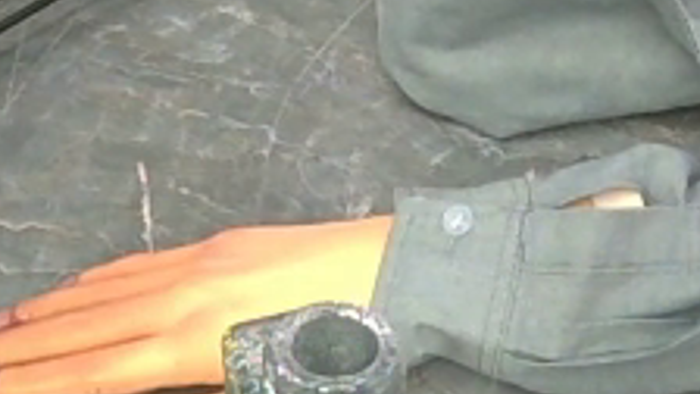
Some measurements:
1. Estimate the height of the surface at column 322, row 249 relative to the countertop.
3.5 cm
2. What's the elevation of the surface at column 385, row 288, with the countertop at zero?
3.9 cm
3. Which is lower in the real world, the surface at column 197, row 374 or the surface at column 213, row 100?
The surface at column 213, row 100
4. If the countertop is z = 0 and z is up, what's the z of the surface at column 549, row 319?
4.0 cm
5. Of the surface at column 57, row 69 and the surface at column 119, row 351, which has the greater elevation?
The surface at column 119, row 351
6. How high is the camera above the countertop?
38.8 cm
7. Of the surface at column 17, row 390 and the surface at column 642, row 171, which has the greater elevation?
The surface at column 642, row 171
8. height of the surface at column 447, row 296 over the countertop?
4.2 cm
